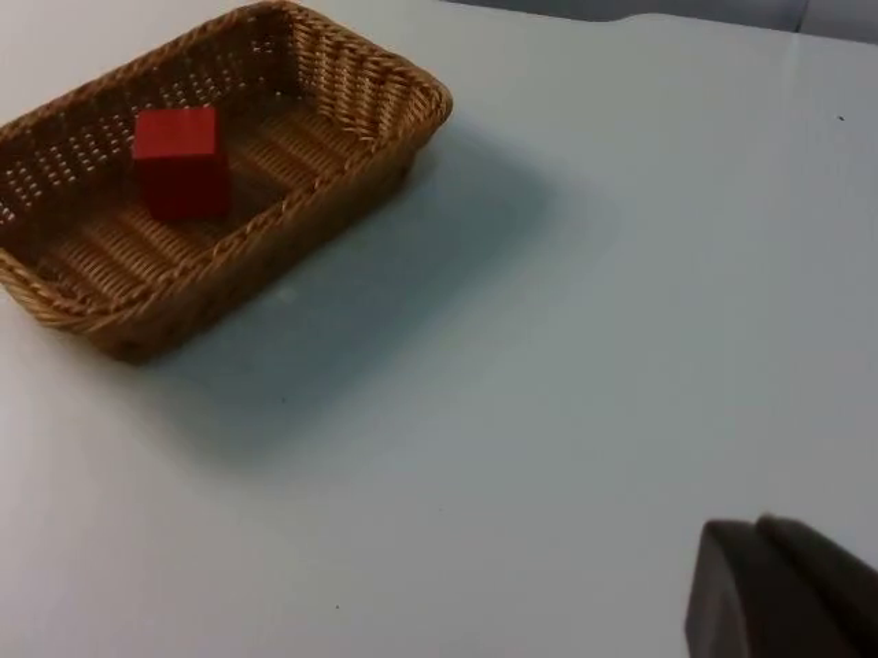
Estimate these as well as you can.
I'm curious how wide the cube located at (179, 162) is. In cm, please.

5.6 centimeters.

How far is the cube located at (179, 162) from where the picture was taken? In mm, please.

524 millimeters.

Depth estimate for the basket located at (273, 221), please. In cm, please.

48.3 centimeters.

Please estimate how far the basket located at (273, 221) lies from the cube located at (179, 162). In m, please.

0.089 meters.

